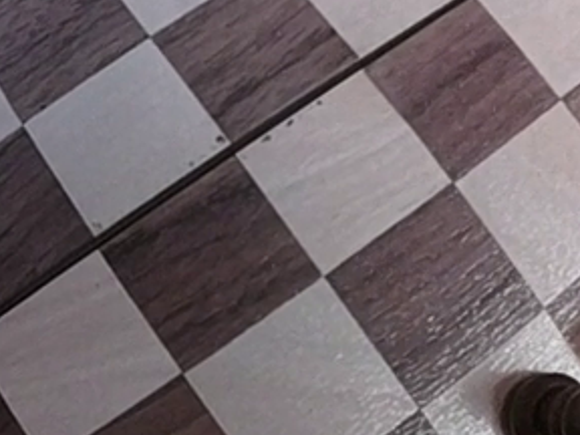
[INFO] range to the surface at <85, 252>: 0.128 m
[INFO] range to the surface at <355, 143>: 0.134 m
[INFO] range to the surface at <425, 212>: 0.132 m
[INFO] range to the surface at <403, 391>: 0.124 m
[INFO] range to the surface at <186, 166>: 0.132 m
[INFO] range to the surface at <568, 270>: 0.131 m
